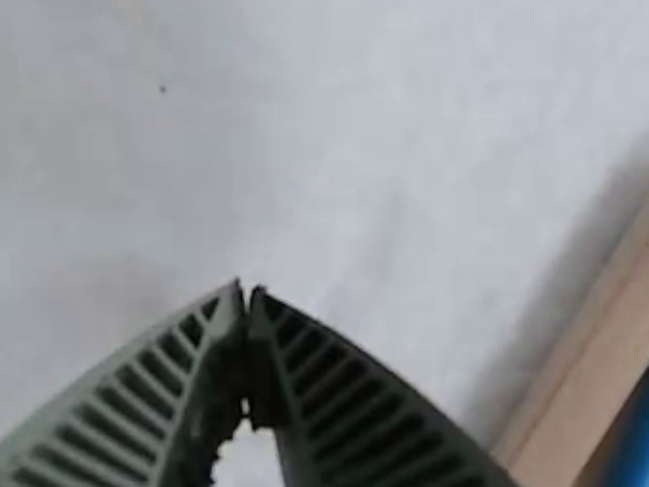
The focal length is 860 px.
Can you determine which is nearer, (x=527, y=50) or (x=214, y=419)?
(x=214, y=419)

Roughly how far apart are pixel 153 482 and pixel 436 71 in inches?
2.87

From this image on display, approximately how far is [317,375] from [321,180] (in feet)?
0.12

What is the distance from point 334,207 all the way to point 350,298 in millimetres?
15

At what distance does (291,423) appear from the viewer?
0.10 meters

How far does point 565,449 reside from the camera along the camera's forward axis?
0.442ft

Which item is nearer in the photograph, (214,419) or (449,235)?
(214,419)

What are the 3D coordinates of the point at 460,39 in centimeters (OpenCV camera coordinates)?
(2.1, -3.1, 12.9)

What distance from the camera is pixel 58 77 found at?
0.417 ft

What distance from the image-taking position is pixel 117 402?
0.10 meters

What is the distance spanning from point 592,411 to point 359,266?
4.0 cm

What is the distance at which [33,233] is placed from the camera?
5.17 inches

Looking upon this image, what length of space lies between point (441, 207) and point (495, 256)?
1.1 cm

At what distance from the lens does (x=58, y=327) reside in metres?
0.13

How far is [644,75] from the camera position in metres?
0.13

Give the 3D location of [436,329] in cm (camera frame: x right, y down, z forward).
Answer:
(1.7, 1.3, 13.7)

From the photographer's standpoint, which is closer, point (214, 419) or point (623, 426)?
point (214, 419)

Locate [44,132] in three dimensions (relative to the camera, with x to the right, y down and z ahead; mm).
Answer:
(-42, -17, 129)

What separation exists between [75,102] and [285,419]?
0.193ft

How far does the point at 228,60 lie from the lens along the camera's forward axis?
0.420ft

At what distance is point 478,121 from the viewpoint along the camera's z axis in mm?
132
